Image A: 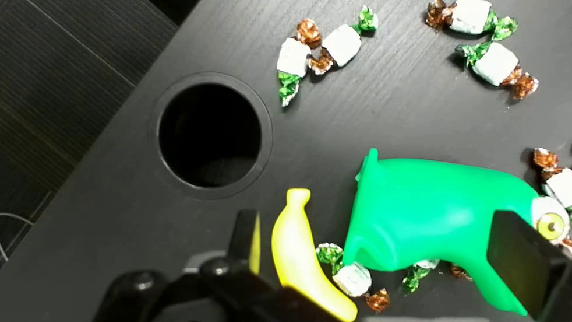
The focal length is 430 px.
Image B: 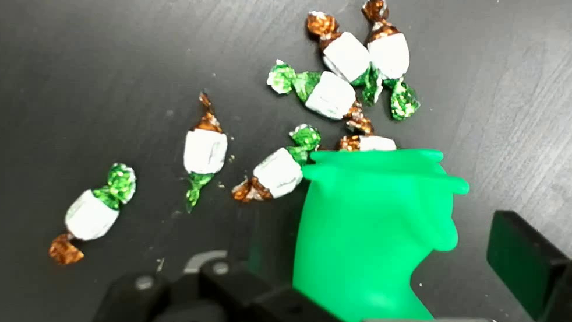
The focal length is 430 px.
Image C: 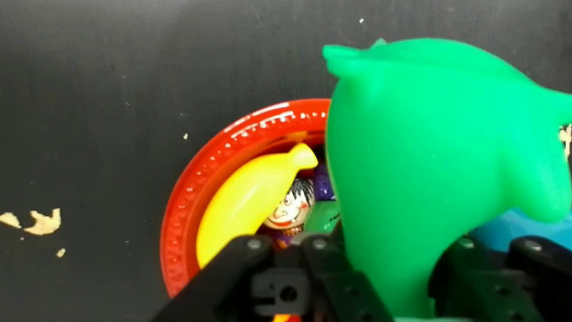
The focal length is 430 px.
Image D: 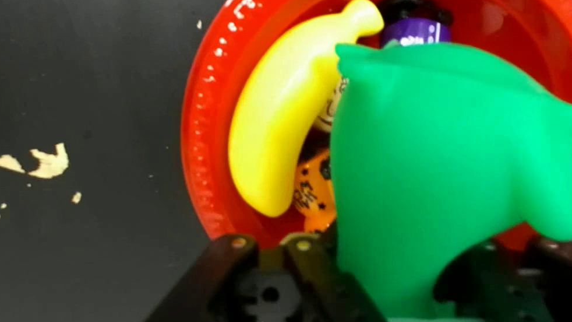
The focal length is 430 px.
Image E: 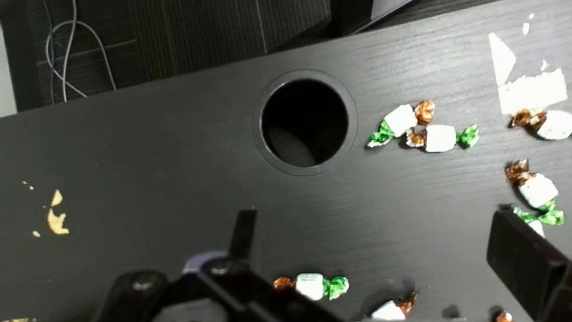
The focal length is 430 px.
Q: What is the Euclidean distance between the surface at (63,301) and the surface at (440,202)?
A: 13.6 inches
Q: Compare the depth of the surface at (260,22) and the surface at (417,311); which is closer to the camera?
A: The surface at (417,311)
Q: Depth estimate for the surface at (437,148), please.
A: 13.5 inches
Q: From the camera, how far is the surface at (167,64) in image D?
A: 8.5 inches
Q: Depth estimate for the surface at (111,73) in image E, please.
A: 47.0 inches
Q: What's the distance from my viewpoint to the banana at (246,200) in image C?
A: 9.0 inches
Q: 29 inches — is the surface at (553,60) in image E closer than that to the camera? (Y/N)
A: Y
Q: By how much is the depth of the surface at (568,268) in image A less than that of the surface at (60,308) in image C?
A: 7.4 inches
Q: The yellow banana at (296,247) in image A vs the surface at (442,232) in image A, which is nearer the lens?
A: The surface at (442,232) in image A
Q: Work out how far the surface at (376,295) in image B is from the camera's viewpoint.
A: 7.4 inches
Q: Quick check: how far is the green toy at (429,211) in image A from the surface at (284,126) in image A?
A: 4.5 inches
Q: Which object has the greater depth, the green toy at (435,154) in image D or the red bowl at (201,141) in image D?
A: The red bowl
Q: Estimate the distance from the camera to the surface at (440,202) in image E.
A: 13.7 inches
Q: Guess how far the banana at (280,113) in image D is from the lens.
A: 6.4 inches
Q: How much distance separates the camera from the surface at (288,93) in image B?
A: 9.3 inches
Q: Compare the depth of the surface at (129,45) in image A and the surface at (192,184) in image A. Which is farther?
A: The surface at (129,45) in image A
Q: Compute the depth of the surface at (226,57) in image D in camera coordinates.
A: 6.6 inches
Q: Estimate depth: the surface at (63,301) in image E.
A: 15.2 inches
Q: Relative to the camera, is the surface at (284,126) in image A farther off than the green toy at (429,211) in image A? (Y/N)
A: Y
